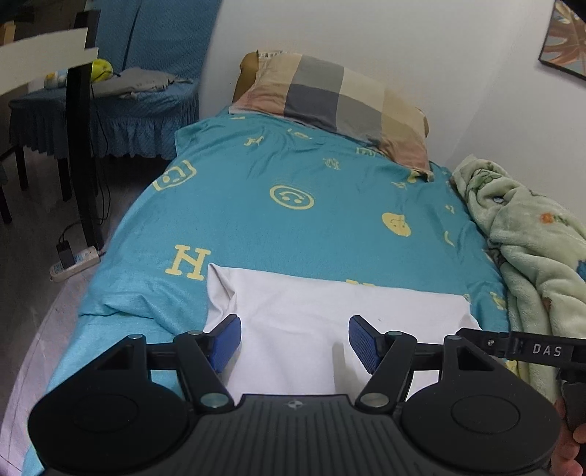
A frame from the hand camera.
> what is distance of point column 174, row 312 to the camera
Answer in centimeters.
Approx. 22.4 cm.
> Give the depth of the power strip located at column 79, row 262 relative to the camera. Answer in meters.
Approx. 0.622 m.
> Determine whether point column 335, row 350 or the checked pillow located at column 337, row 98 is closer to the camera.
Point column 335, row 350.
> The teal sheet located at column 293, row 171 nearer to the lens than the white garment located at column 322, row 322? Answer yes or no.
No.
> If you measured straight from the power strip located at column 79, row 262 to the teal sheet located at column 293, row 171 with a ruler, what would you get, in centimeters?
Approx. 66.6 cm.
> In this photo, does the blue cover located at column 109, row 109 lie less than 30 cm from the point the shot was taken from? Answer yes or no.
No.
